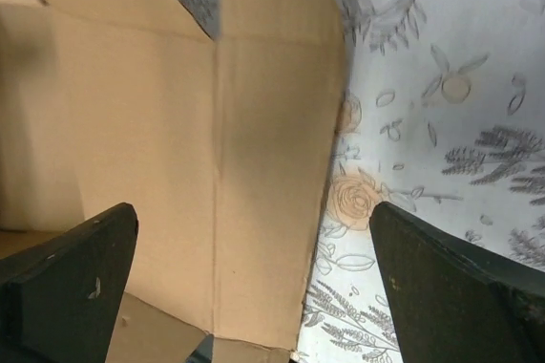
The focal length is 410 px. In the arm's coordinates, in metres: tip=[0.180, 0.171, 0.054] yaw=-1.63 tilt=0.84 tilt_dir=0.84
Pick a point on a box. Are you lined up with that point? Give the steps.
Box: at (137, 113)
Where the gripper would land if it went straight down: (326, 168)
Gap right in the picture ~ -0.094 m
Gap up in the picture ~ 0.014 m
Picture right, in the arm's axes = (cos(yaw), sin(yaw)) = (cos(-1.63), sin(-1.63)) = (-0.059, -0.998)
Picture up, in the arm's axes = (-sin(yaw), cos(yaw)) = (0.998, -0.059)
Move = gap right * picture right + gap up * picture up = -0.094 * (-0.059, -0.998) + 0.014 * (0.998, -0.059) = (0.020, 0.093) m
New position = tip + move = (0.180, 0.171) + (0.020, 0.093) = (0.200, 0.264) m
Length of the move = sqrt(0.020**2 + 0.093**2) = 0.095 m
Lined up (within 0.02 m)? 0.095 >= 0.02, so no
